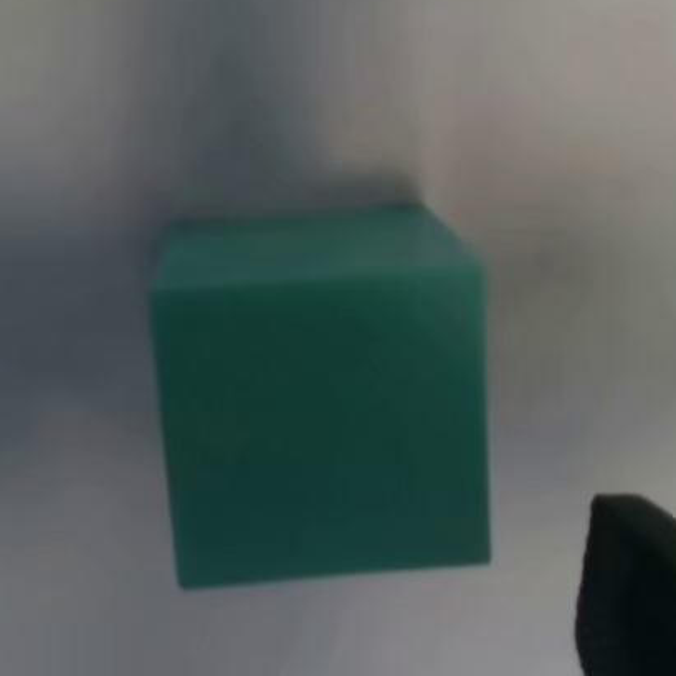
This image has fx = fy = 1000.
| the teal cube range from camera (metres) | 0.118 |
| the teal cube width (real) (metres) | 0.039 |
